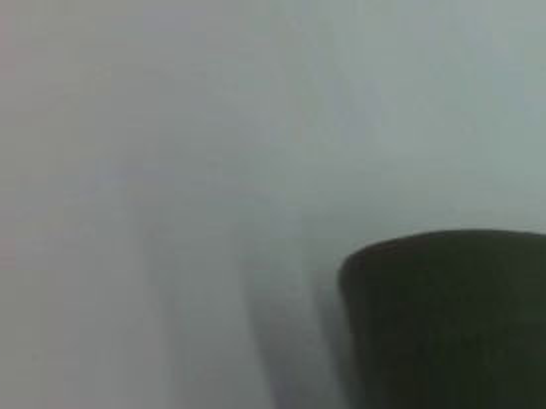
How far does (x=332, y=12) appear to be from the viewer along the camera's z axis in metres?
0.272

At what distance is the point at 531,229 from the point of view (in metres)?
0.285

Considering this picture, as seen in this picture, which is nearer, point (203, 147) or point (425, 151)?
point (203, 147)

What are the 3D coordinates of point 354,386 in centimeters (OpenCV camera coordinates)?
(1.5, 3.4, 22.4)

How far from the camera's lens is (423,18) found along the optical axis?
0.971 feet

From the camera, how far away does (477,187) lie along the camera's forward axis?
10.97 inches

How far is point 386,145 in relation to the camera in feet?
0.862

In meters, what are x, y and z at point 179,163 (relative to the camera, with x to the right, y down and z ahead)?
(-0.017, -0.007, 0.220)

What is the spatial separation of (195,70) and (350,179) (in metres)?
0.040

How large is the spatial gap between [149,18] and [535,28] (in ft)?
0.452

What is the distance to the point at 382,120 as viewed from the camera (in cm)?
26.6

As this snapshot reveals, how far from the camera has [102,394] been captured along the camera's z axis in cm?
18.8

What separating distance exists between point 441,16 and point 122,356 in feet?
0.478

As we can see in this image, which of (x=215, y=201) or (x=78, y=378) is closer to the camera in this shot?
(x=78, y=378)

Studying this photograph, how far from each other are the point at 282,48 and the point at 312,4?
0.019 metres

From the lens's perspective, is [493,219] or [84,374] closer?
[84,374]

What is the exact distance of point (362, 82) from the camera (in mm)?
267
